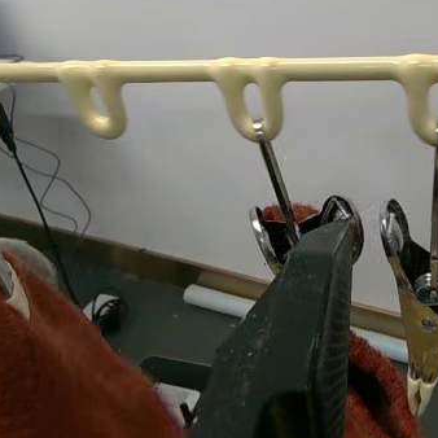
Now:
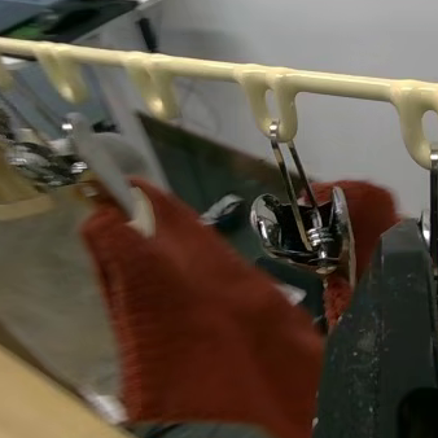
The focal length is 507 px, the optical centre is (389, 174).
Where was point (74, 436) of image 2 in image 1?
out of view
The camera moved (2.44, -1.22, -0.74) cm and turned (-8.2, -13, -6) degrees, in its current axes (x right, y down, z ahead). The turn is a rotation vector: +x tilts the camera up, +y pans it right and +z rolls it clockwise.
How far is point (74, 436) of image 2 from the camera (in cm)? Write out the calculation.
Match in image 1: out of view, so can't triangulate
Depth by eye ≈ 31.4 cm
